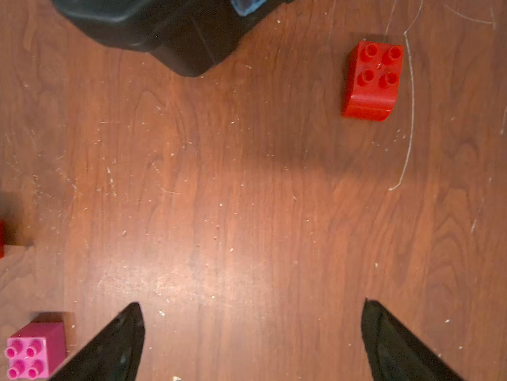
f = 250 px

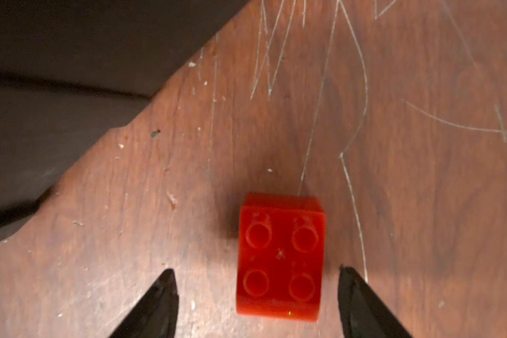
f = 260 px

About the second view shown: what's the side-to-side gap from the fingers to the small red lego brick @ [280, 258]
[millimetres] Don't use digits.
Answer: six millimetres to the right
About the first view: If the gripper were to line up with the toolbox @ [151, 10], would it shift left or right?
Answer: left
